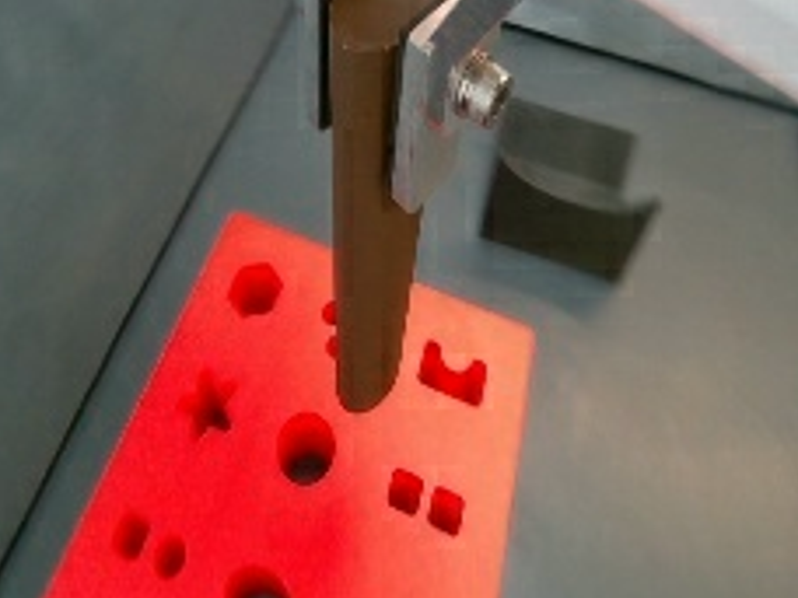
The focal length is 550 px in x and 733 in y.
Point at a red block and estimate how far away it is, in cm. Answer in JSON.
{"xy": [243, 529], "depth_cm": 31.0}
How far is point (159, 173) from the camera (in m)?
0.46
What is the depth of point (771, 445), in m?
0.39
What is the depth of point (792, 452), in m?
0.39
